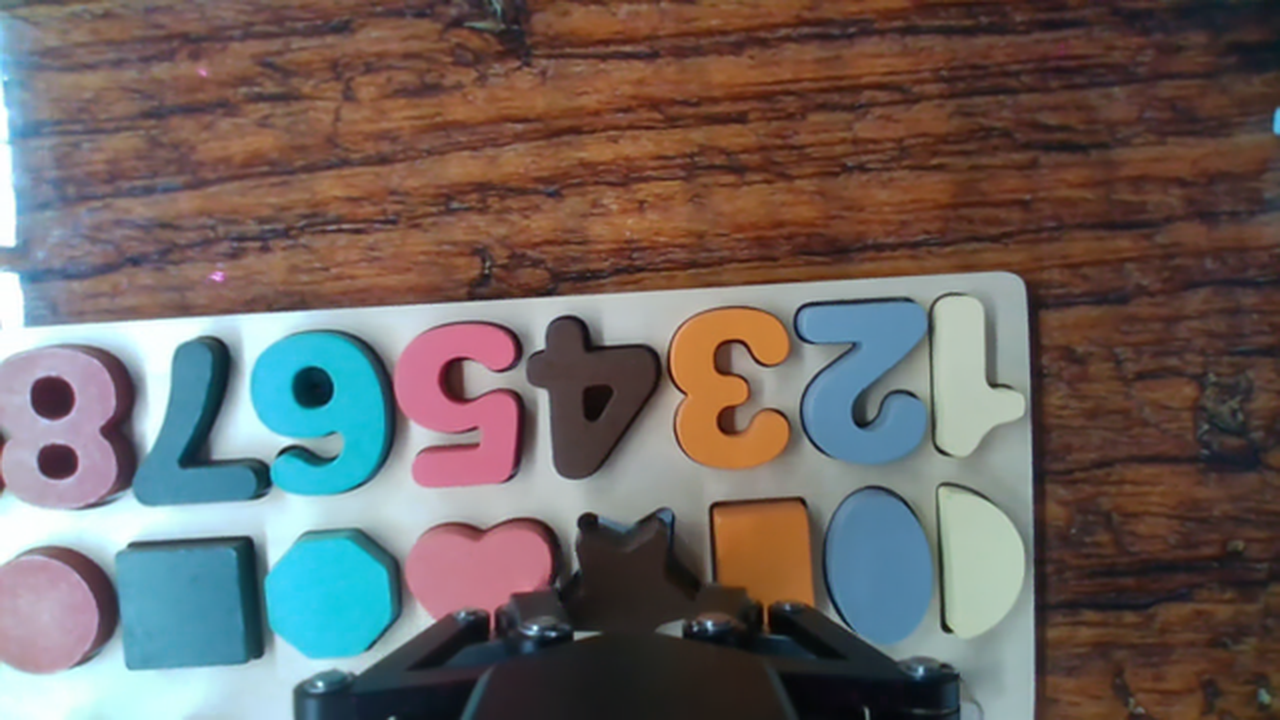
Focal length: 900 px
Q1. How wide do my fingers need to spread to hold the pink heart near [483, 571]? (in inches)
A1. 0.9 in wide.

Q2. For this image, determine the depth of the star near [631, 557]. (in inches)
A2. Close to 8.6 in.

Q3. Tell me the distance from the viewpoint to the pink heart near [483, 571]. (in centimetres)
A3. Around 24.9 cm.

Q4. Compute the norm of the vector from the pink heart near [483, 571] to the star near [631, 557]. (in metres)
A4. Close to 0.052 m.

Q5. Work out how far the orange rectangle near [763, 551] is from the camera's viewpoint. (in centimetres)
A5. Estimated at 24.8 cm.

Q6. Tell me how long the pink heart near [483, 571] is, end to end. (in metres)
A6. I'd put the pink heart near [483, 571] at 0.042 m.

